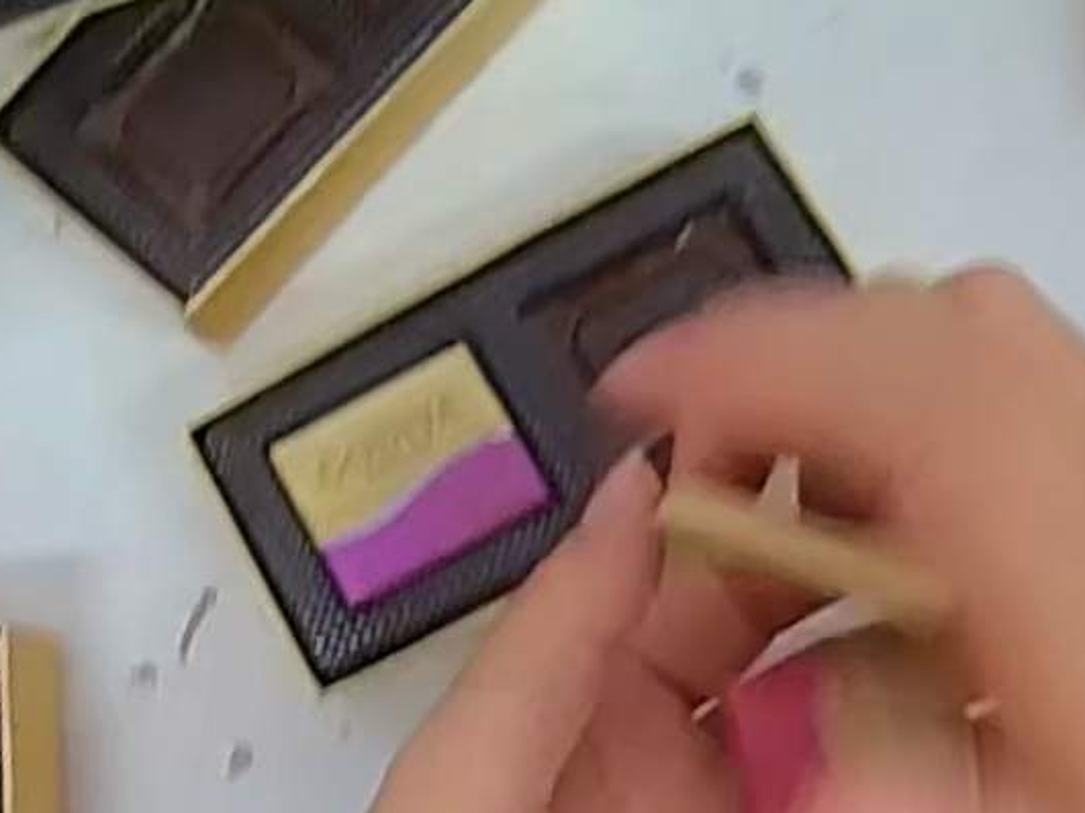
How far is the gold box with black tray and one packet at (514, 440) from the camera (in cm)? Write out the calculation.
Edge pixels: (256, 567), (836, 241)
Actual size ≈ 12.0 cm
Size in the image = sqrt((836 - 256)^2 + (567 - 241)^2) = 665 px
Focal length ≈ 1480 px
Depth = focal length * actual size / size in the image = 1480 * 12.0 / 665 = 26.7 cm
